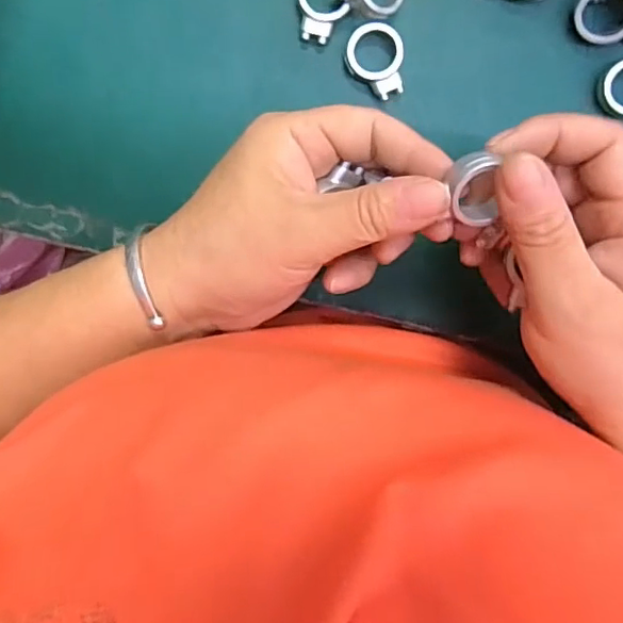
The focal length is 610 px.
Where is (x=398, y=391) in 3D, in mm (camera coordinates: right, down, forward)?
(31, 27, 231)

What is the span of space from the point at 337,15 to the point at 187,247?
133 mm

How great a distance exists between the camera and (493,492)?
206 millimetres

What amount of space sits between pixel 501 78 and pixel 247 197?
151 mm

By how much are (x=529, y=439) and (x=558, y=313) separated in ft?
0.159

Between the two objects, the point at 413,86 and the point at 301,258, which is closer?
the point at 301,258

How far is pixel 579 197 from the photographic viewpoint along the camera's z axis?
22.1 cm

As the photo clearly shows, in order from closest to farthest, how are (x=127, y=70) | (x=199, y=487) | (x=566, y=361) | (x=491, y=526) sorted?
(x=199, y=487) → (x=491, y=526) → (x=566, y=361) → (x=127, y=70)

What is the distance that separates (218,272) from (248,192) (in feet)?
0.099

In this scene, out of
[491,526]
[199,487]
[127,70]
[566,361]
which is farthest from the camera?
[127,70]

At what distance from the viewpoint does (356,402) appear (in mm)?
218

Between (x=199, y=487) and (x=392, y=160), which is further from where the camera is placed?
(x=392, y=160)

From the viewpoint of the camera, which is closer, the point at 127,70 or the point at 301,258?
the point at 301,258

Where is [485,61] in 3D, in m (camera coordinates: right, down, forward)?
(0.082, -0.118, 0.276)

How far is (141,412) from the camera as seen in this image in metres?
0.186

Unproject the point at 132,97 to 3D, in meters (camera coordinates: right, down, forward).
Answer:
(-0.085, -0.102, 0.271)

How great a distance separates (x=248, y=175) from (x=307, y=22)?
10.0 cm

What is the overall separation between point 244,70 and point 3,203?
134mm

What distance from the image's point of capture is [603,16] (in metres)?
0.270

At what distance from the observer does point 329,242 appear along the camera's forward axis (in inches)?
8.30

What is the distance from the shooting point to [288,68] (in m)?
0.274

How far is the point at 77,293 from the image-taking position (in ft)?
0.743

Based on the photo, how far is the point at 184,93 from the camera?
0.893 ft
